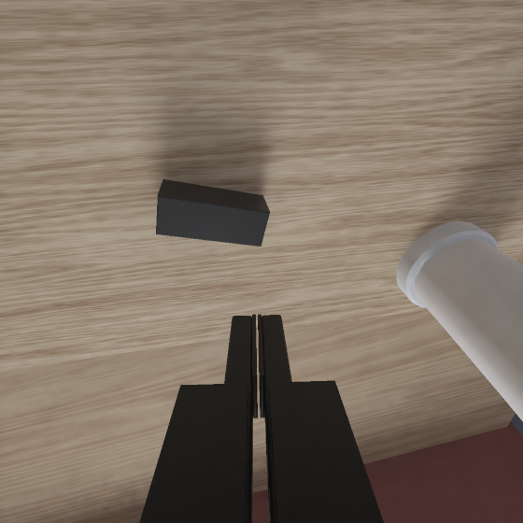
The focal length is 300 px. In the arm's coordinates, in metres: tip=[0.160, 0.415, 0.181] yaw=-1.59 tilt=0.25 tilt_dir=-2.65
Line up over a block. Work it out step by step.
Block: pixel (210, 214)
Spot straight below the gripper: (236, 225)
Offset right in the picture ≈ -0.016 m
Offset up in the picture ≈ 0.010 m
Picture right, in the arm's axes = (cos(yaw), sin(yaw)) = (cos(-1.59), sin(-1.59)) = (-0.019, -1.000)
Picture up, in the arm's axes = (-sin(yaw), cos(yaw)) = (1.000, -0.019)
Move = offset right × picture right + offset up × picture up = -0.016 × (-0.019, -1.000) + 0.010 × (1.000, -0.019) = (0.010, 0.016) m
New position = tip + move = (0.160, 0.415) + (0.010, 0.016) = (0.170, 0.431) m
Length of the move = √(0.010² + 0.016²) = 0.019 m
Lined up before moving (within 0.02 m)? 0.019 < 0.02, so yes
